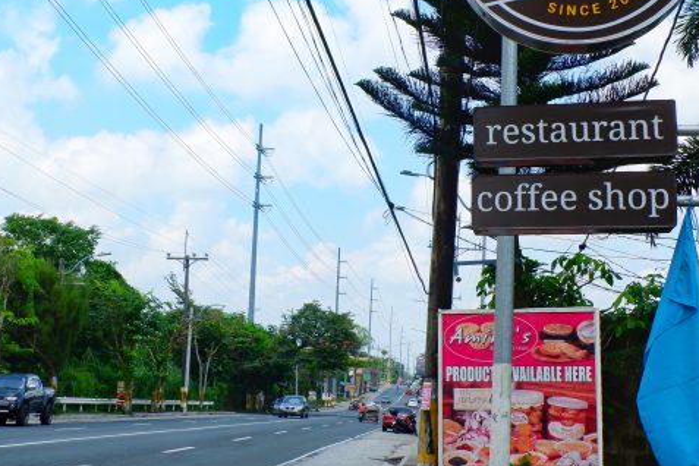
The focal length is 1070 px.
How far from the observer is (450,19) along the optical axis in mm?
16089

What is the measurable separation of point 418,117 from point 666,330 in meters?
12.3

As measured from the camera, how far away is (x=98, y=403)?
2118 inches

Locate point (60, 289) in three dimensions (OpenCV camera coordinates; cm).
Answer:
(-1448, 282, 5328)

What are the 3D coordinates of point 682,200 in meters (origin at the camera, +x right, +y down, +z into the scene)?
(1.56, -0.16, 5.10)

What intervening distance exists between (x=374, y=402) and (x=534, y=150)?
2917 inches

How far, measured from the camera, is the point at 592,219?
206 inches

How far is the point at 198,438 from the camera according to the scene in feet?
98.0

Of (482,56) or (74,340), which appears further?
(74,340)

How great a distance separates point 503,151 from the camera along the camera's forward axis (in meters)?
5.39

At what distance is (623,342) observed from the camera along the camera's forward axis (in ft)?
40.1

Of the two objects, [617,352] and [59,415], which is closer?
[617,352]

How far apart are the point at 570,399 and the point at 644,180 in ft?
22.1

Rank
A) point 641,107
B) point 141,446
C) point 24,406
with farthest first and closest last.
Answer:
point 24,406 → point 141,446 → point 641,107

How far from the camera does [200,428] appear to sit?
3730cm

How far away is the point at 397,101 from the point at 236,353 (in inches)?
2351

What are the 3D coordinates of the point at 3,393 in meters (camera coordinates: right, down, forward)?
(-10.80, 5.01, 33.17)

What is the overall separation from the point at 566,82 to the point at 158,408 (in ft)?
151

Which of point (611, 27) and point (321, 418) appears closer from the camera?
point (611, 27)

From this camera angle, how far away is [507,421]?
332 inches

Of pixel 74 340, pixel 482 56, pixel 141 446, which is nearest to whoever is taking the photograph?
pixel 482 56

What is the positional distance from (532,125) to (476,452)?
7669 mm

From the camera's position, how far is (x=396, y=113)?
17.2 m
